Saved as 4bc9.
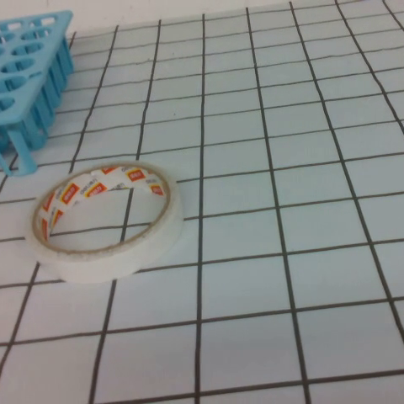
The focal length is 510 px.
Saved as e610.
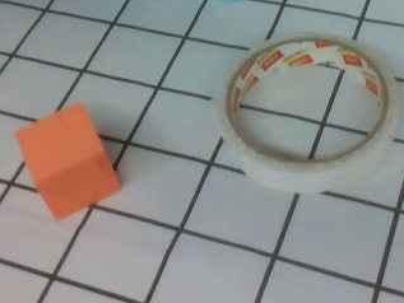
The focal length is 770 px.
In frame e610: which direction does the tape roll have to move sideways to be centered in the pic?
left
